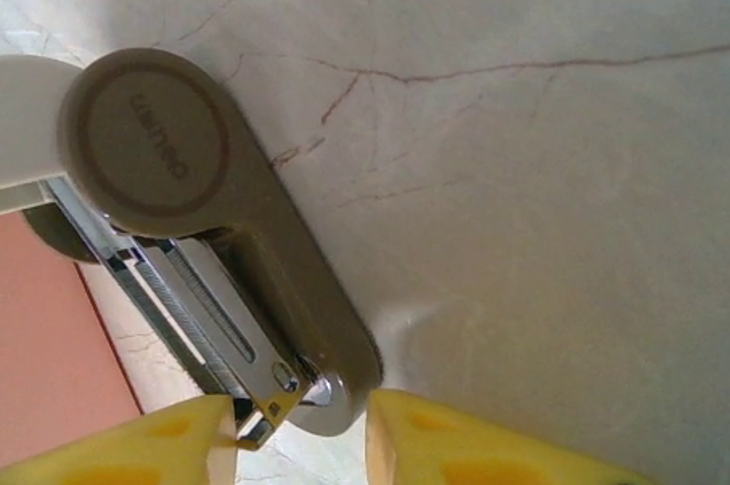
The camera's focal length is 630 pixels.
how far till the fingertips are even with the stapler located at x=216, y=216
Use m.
0.006 m.
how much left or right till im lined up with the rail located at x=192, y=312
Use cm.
1.5 cm left.
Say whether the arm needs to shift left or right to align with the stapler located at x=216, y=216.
Left.
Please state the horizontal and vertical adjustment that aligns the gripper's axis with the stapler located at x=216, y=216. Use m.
0.011 m left, then 0.031 m up.
